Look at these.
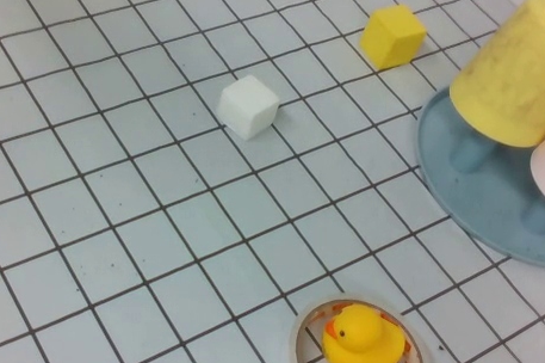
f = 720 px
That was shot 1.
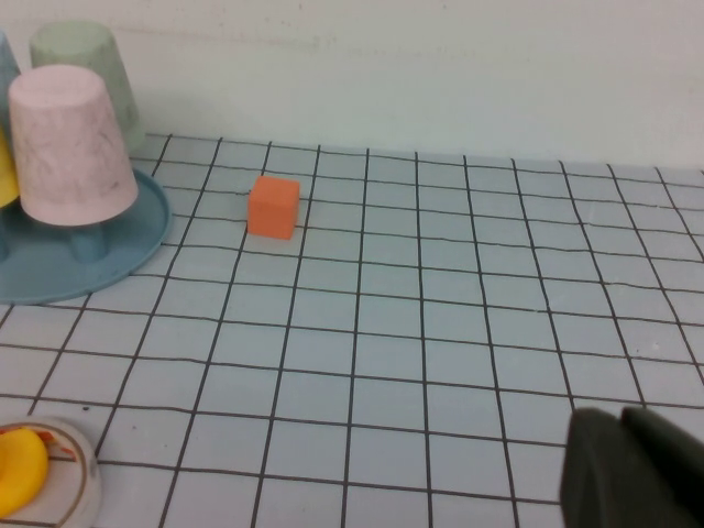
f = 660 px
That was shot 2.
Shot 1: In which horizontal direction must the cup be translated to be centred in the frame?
left

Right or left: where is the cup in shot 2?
left

